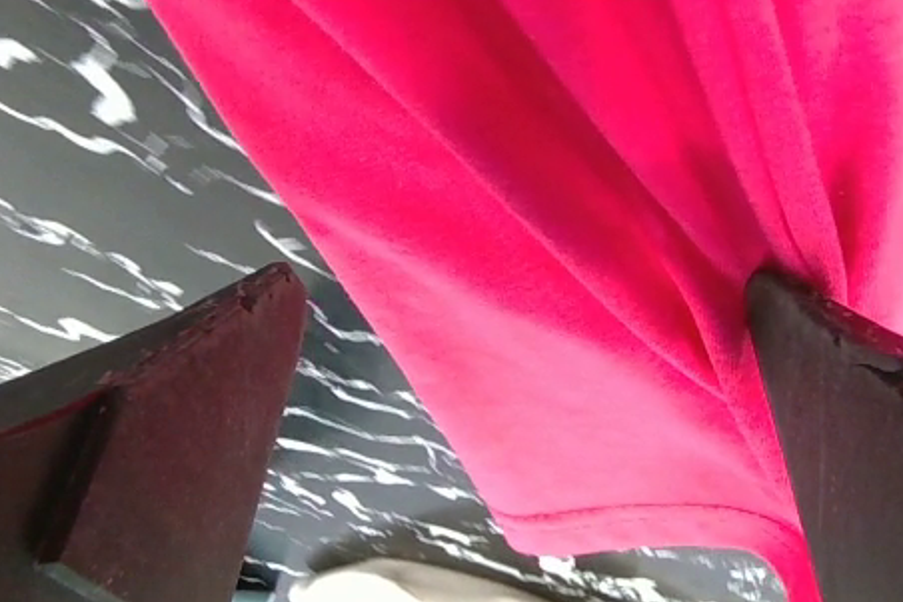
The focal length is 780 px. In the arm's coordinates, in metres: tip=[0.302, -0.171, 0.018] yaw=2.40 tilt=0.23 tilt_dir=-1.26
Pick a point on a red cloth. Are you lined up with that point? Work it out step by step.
Red cloth: at (590, 7)
Going straight down, the gripper lands at: (531, 277)
Offset right in the image ≈ 0.007 m
Offset up in the image ≈ 0.057 m
Image right, in the arm's axes = (cos(yaw), sin(yaw)) = (cos(2.40), sin(2.40)) = (-0.737, 0.675)
Image up, in the arm's axes = (-sin(yaw), cos(yaw)) = (-0.675, -0.737)
Move = offset right * image right + offset up * image up = 0.007 * (-0.737, 0.675) + 0.057 * (-0.675, -0.737) = (-0.044, -0.037) m
New position = tip + move = (0.302, -0.171) + (-0.044, -0.037) = (0.258, -0.208) m
Length of the move = sqrt((-0.044)^2 + (-0.037)^2) = 0.057 m
Lined up (within 0.02 m)? 0.057 >= 0.02, so no
